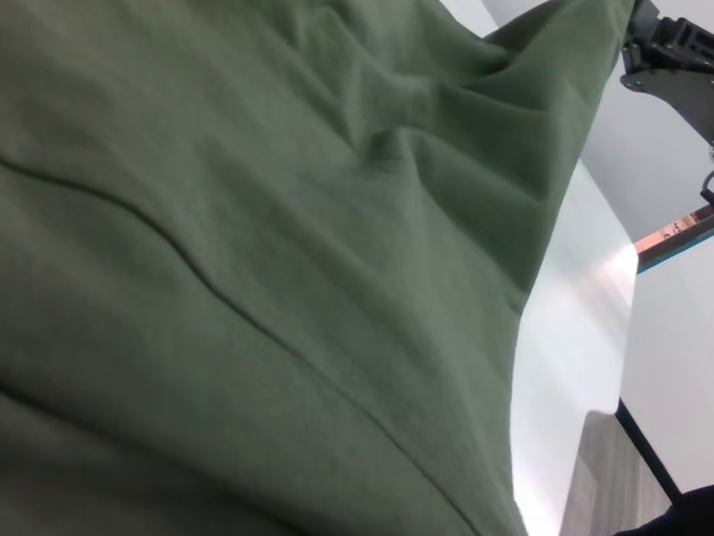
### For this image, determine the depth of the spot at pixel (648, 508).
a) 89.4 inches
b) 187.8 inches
a

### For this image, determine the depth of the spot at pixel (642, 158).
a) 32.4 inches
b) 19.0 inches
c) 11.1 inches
a

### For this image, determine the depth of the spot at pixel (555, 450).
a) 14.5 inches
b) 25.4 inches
a

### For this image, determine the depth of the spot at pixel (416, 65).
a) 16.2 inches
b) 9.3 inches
a

